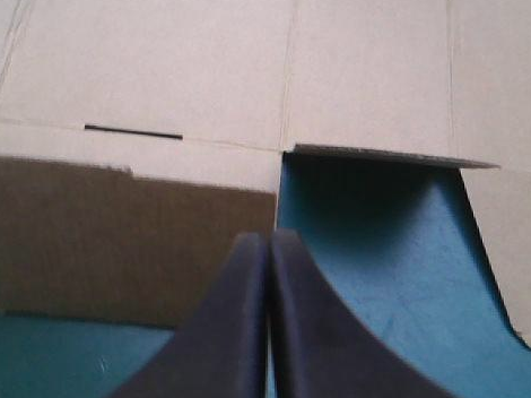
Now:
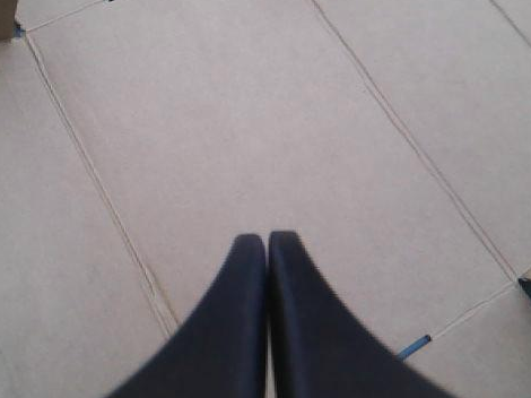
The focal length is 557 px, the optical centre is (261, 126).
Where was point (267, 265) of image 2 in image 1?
on the gripper
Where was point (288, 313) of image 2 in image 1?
on the gripper
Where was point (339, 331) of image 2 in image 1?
on the gripper
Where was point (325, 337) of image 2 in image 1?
on the gripper
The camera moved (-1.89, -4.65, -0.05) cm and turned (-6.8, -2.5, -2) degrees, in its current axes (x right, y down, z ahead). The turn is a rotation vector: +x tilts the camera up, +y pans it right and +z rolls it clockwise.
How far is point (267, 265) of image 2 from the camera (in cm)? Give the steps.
Same point in image 1: it moves with the camera, so can't triangulate
Estimated depth ≈ 10.1 cm
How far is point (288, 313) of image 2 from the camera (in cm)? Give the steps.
Same point in image 1: it moves with the camera, so can't triangulate
Estimated depth ≈ 8.4 cm
